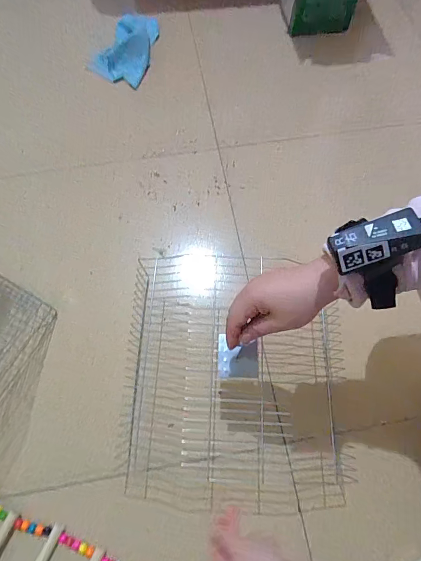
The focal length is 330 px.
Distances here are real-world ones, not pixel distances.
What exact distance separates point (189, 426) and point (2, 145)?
2.335ft

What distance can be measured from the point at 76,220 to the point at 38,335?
0.237 metres

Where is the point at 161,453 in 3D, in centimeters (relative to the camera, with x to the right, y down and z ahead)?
(-7.6, 26.9, 51.5)

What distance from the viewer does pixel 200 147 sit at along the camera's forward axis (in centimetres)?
72.9

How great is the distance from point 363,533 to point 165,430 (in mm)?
315

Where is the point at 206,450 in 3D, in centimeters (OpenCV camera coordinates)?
(-0.6, 26.6, 52.1)

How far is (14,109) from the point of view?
2.510ft

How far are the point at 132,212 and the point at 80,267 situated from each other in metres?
0.149

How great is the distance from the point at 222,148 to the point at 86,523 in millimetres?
716

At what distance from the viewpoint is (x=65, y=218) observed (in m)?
0.673

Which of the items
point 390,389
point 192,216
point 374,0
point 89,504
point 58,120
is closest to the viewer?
point 89,504

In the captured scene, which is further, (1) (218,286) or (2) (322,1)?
(2) (322,1)

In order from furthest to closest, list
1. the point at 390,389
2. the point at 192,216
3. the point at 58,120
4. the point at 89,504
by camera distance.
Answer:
the point at 58,120 → the point at 192,216 → the point at 390,389 → the point at 89,504

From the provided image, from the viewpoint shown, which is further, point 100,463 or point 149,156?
point 149,156

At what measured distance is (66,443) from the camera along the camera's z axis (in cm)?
51.4

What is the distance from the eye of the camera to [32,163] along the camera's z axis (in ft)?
2.359

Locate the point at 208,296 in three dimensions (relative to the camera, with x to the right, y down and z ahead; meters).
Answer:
(-0.004, 0.029, 0.609)

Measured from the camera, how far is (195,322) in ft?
1.952

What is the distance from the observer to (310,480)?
0.502 m

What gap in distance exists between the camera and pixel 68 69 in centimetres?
77.2

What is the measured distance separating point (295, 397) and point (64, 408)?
0.378m

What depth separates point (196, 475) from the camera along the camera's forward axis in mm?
505
